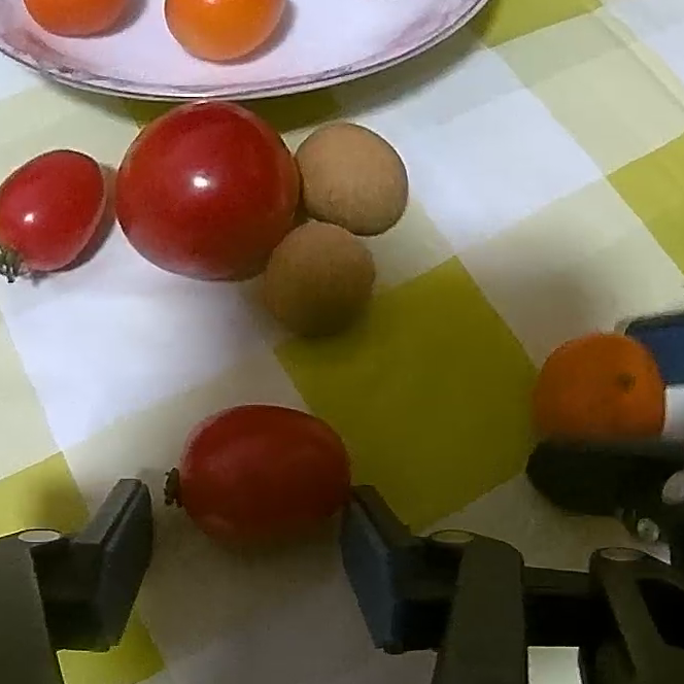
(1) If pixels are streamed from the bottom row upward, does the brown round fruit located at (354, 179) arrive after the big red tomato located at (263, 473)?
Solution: Yes
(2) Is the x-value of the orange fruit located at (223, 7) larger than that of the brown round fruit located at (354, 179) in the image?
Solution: No
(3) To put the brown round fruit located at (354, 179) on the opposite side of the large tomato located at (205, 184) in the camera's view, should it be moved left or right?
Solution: Left
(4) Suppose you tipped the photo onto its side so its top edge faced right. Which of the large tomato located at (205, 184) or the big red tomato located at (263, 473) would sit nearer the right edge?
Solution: The large tomato
